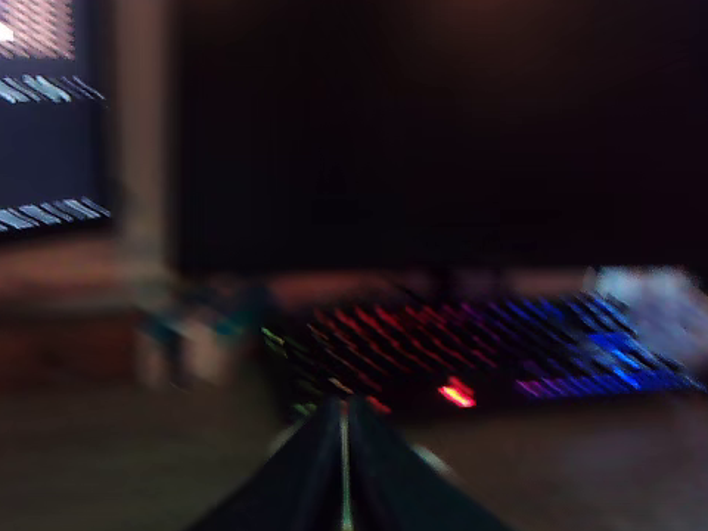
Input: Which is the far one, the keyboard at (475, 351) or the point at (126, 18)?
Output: the keyboard at (475, 351)
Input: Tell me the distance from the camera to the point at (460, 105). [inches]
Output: 20.1 inches
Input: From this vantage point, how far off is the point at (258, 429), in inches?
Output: 19.5 inches
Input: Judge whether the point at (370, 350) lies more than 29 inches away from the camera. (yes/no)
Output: no
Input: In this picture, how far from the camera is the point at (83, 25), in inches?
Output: 19.0 inches
